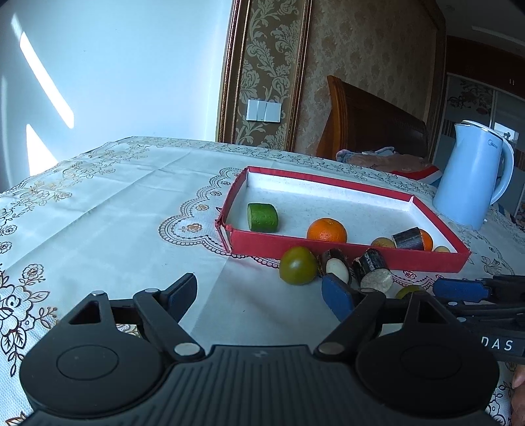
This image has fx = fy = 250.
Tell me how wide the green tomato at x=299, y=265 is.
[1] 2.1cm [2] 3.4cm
[2] 3.4cm
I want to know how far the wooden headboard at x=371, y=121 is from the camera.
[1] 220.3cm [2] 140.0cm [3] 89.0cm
[2] 140.0cm
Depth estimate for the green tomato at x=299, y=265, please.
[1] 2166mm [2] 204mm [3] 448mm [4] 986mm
[2] 204mm
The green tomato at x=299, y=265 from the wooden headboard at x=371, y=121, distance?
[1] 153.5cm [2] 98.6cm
[1] 153.5cm
